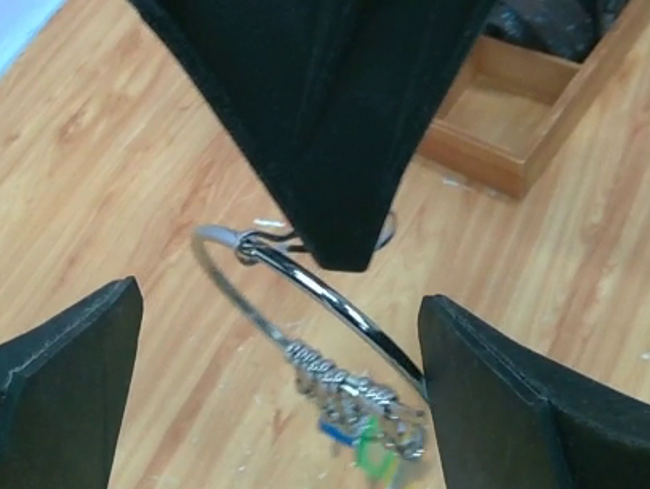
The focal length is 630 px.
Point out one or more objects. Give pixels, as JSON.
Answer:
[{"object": "keyring", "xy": [320, 299]}]

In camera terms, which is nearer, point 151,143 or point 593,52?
point 593,52

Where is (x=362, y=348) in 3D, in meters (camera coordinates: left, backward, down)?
(-0.025, -0.434, 0.071)

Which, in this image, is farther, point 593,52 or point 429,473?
point 593,52

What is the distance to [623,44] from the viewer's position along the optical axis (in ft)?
1.551

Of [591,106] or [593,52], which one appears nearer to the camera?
[593,52]

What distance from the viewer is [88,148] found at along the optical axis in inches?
23.30

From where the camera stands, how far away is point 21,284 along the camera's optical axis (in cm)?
53.1

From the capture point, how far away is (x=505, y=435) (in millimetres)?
93

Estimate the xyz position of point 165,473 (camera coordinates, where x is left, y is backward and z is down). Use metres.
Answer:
(0.109, -0.424, 0.156)

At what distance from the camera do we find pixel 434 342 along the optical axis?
13.4 cm

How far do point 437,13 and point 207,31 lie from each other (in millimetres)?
42

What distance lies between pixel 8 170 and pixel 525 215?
1.599 ft

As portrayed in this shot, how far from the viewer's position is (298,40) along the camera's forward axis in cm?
11.1

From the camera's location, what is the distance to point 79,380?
103 mm

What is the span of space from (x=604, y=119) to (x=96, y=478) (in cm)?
45.9

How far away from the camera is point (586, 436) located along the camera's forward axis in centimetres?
7.1

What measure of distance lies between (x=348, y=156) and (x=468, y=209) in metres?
0.352
